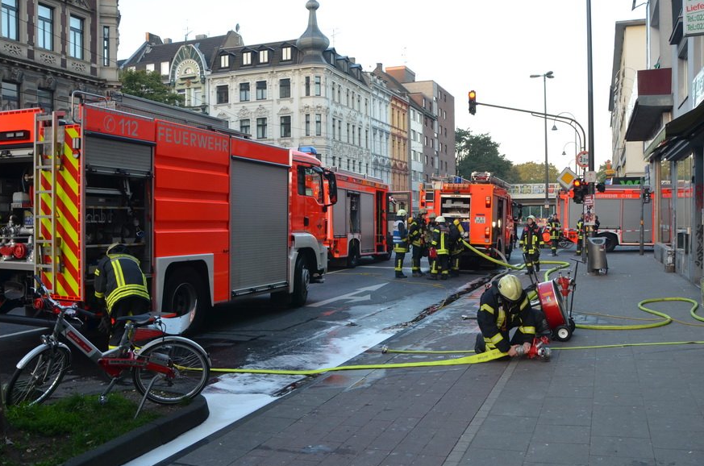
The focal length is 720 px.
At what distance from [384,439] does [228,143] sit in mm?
6023

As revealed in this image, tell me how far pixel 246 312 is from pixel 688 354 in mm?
7084

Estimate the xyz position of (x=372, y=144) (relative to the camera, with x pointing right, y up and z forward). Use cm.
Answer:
(204, 866, 7119)

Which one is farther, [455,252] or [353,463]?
[455,252]

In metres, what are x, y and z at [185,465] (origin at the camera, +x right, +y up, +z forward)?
(-1.09, -1.52, 4.67)

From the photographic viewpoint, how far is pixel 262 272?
11.3m

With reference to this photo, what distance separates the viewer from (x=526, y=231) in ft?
63.5

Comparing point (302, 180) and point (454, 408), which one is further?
point (302, 180)

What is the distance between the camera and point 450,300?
14.4 meters

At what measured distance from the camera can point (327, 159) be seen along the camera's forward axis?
195ft

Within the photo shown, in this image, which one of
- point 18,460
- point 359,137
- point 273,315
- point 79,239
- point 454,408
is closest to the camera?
point 18,460

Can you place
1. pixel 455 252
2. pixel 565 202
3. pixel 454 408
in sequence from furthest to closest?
pixel 565 202, pixel 455 252, pixel 454 408

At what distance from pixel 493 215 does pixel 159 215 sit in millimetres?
15012

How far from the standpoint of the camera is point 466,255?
21.8m

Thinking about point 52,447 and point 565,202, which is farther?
point 565,202

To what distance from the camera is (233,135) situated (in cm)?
1041

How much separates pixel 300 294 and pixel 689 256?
9090 mm

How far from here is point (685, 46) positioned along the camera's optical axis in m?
17.6

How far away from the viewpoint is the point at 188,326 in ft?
30.6

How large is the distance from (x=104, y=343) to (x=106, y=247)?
1292 mm

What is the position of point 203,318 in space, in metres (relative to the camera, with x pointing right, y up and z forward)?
(-2.07, -1.20, 10.01)

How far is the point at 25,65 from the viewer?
97.1 ft

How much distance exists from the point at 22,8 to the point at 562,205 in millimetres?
26317
